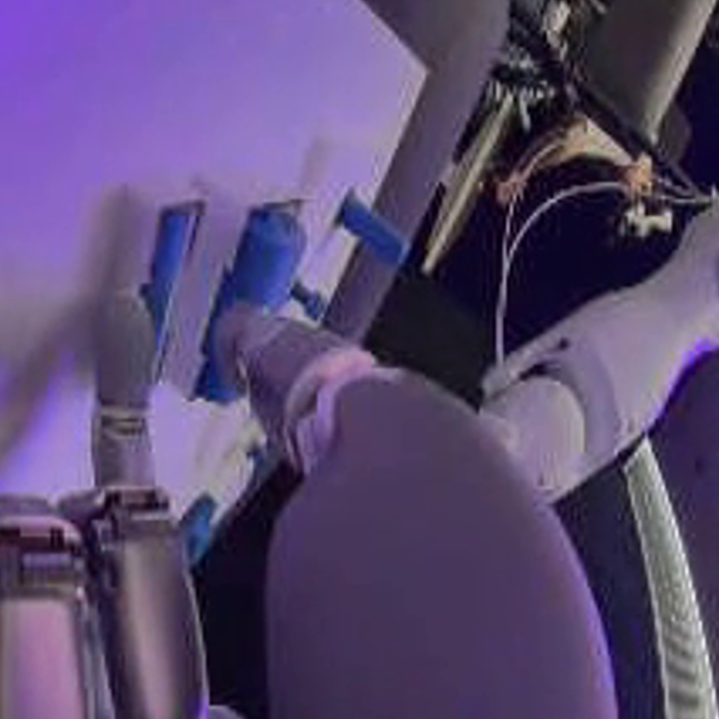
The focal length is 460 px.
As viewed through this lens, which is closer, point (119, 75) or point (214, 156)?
point (119, 75)

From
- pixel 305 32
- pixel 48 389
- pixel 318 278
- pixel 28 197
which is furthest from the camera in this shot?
pixel 318 278

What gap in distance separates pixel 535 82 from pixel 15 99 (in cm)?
94.6

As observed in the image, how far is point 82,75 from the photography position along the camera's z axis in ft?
0.247

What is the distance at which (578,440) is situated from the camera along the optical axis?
37.9 cm

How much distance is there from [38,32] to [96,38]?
1.4cm

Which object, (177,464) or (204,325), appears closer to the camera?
(204,325)

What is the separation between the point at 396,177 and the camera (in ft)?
1.284

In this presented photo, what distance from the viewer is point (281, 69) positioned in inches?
5.71

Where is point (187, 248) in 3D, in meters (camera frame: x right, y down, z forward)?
(-0.045, -0.025, 0.116)

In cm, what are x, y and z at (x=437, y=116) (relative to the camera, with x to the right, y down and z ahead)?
(8.3, -18.7, 43.6)

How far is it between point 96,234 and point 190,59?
0.144 feet

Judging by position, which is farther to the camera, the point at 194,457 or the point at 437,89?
the point at 437,89

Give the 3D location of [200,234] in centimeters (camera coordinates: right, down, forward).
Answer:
(-4.3, -2.9, 12.2)

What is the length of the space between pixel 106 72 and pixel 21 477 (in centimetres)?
9.7

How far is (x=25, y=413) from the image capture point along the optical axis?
99mm

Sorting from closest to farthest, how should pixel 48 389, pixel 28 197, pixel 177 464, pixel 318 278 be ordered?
1. pixel 28 197
2. pixel 48 389
3. pixel 177 464
4. pixel 318 278

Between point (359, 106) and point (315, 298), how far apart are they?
85mm

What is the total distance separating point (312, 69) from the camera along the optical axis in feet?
0.538

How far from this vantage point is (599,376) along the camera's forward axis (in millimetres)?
392

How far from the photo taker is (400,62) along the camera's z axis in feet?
0.829

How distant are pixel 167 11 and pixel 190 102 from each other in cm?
2.4

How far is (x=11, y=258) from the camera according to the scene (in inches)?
3.00
